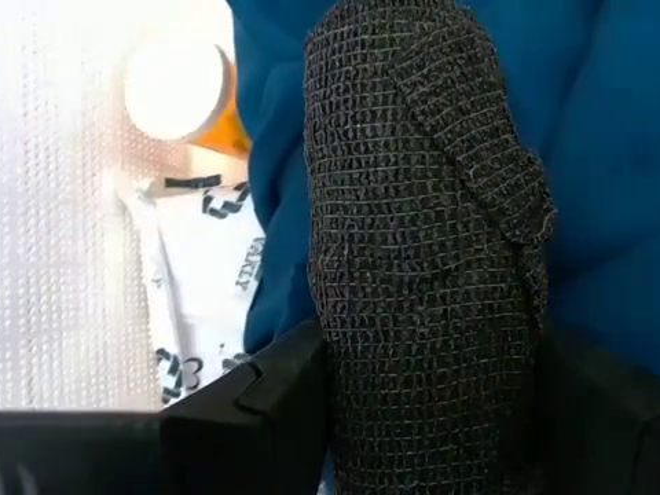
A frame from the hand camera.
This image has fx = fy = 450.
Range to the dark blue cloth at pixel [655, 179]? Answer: Around 11.1 cm.
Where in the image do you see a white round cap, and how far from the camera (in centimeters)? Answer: [175, 83], 18.0 cm
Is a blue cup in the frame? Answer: No.
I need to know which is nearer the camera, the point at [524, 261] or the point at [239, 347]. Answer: The point at [524, 261].
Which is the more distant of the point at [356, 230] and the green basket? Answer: Not in frame.
